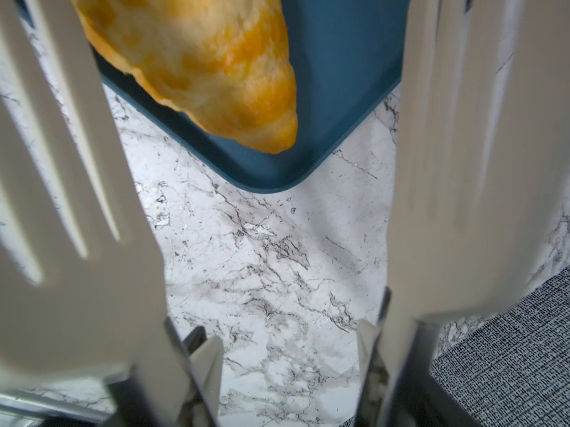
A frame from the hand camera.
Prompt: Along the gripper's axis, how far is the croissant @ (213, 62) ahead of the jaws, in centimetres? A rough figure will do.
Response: 3 centimetres more.

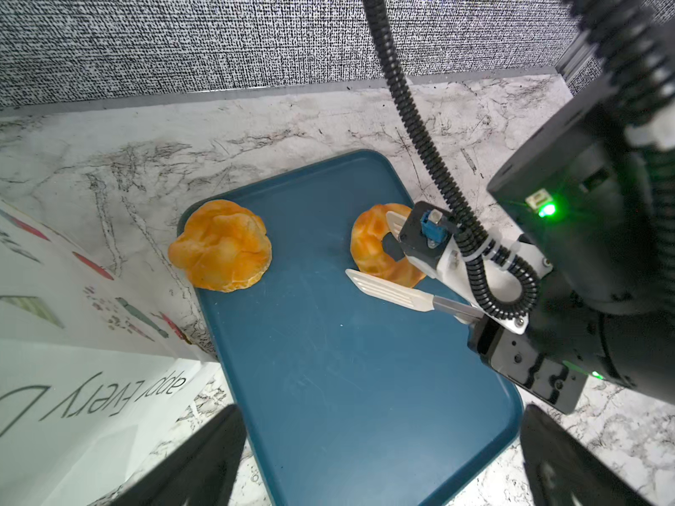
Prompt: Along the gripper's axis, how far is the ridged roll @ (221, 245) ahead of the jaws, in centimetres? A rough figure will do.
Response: 19 centimetres more.

